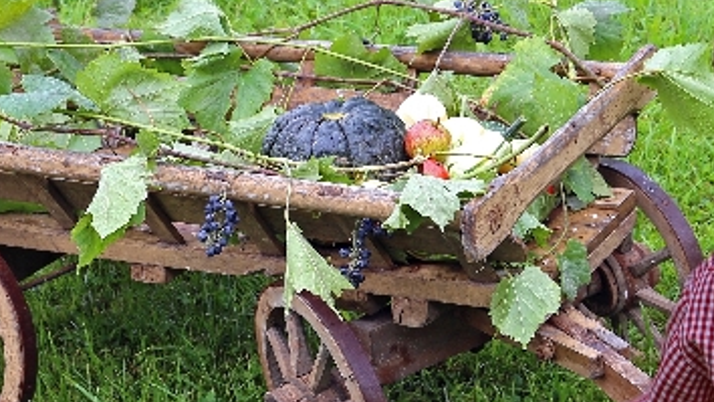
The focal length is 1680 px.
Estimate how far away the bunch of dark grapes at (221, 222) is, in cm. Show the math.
Opposite edges: (218, 194), (215, 256)
Actual size ≈ 16.3 cm
Apparent size = √((218 - 215)² + (256 - 194)²) = 62 px
Depth = focal length · actual size / apparent size = 1680 · 16.3 / 62 = 441.7 cm
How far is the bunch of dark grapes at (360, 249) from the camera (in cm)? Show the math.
Opposite edges: (378, 221), (351, 285)
Actual size ≈ 18.1 cm
Apparent size = √((378 - 351)² + (285 - 221)²) = 69 px
Depth = focal length · actual size / apparent size = 1680 · 18.1 / 69 = 440.7 cm
